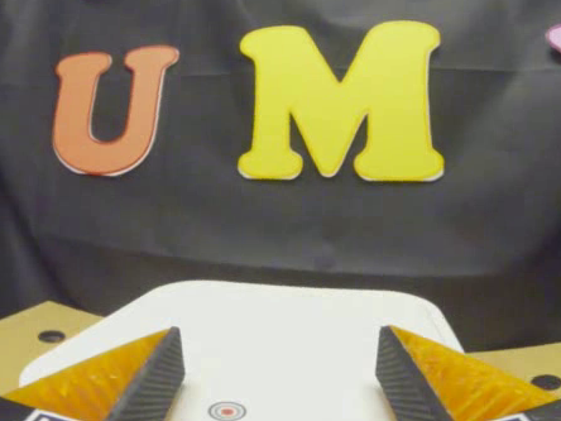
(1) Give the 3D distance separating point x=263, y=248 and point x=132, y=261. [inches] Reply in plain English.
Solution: The estimated distance from point x=132, y=261 to point x=263, y=248 is 11.0 inches.
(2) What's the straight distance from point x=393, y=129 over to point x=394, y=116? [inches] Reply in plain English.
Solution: The actual distance between point x=393, y=129 and point x=394, y=116 is close to 0.9 inches.
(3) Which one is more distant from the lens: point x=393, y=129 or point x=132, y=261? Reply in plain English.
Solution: Of point x=393, y=129 and point x=132, y=261, the one with the larger depth is point x=132, y=261.
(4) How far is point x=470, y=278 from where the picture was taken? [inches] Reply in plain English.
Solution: The distance between the lens and point x=470, y=278 is 23.9 inches.
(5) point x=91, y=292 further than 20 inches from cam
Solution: Yes
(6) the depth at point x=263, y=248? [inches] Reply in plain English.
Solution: The range from the camera to point x=263, y=248 is 27.7 inches.
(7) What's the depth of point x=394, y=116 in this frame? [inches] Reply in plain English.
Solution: Looking through the camera, point x=394, y=116 is about 24.4 inches away.
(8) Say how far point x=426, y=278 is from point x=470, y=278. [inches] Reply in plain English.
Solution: The direct distance between point x=426, y=278 and point x=470, y=278 works out to 3.0 inches.
